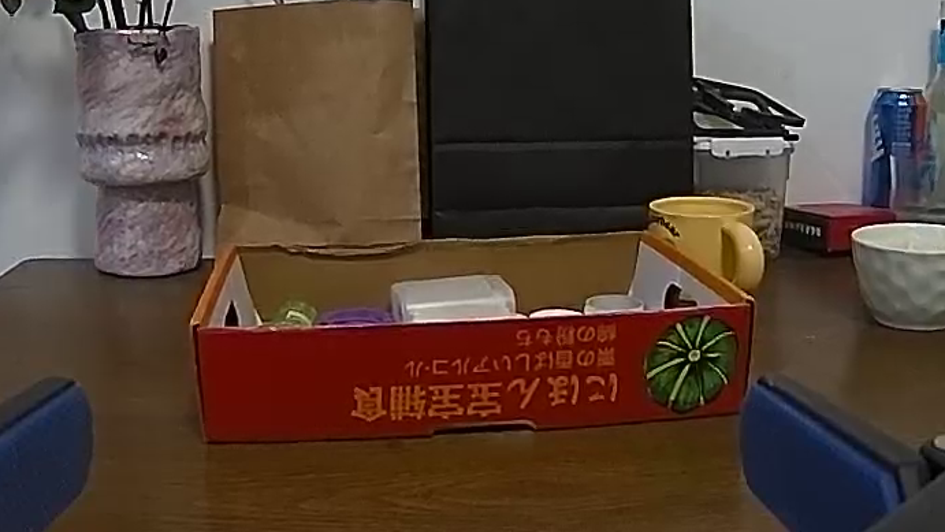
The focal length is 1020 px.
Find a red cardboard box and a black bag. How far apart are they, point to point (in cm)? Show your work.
Red cardboard box: at (679, 354), depth ≈ 57.4 cm
Black bag: at (557, 40), depth ≈ 95.2 cm
Offset in the image plane ≈ 21.9 cm
Depth offset = 95.2 − 57.4 = 37.8 cm
Straight-line distance = √(offset in the image plane² + depth offset²) = √(21.9² + 37.8²) = 43.7 cm
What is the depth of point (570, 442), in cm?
55.4
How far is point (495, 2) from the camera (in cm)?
95.1
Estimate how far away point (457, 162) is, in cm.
96.0
